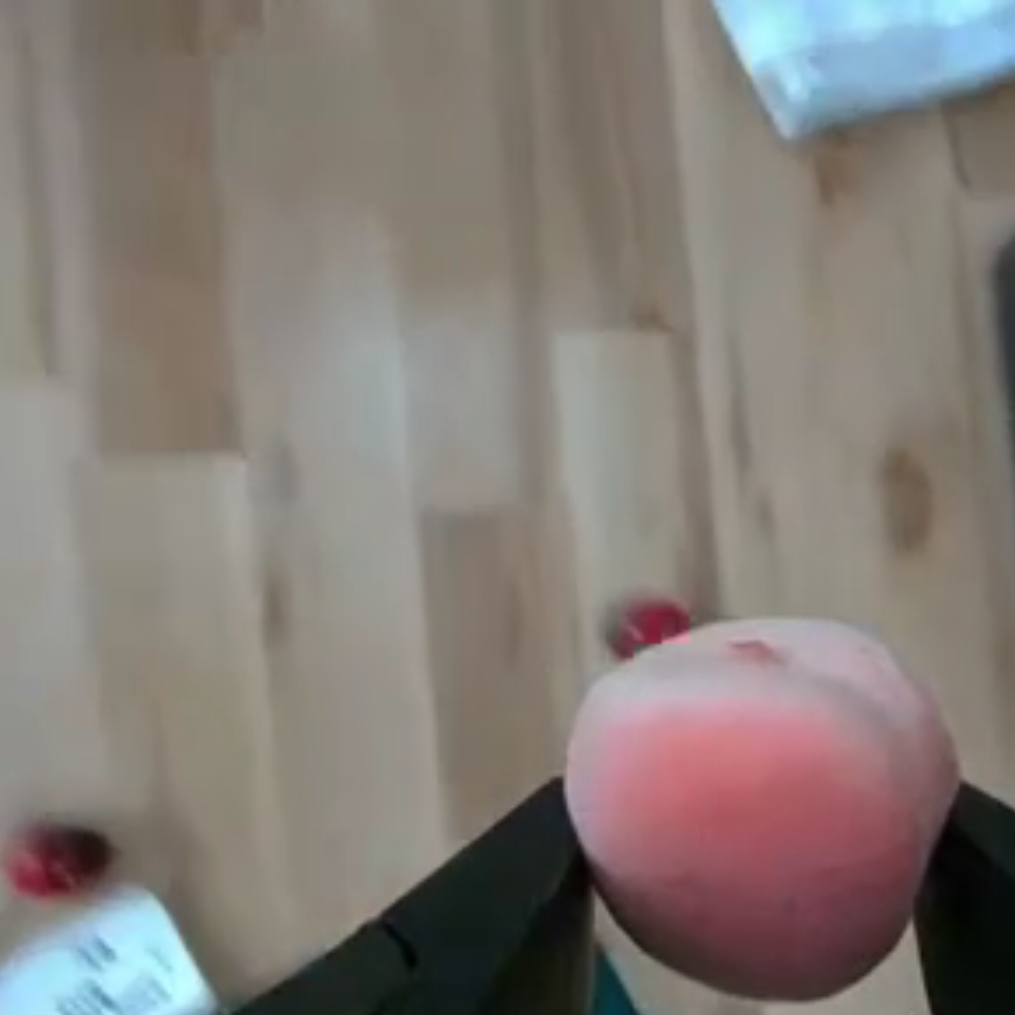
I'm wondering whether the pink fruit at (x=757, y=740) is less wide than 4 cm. yes
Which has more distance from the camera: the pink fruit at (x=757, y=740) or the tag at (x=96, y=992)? the tag
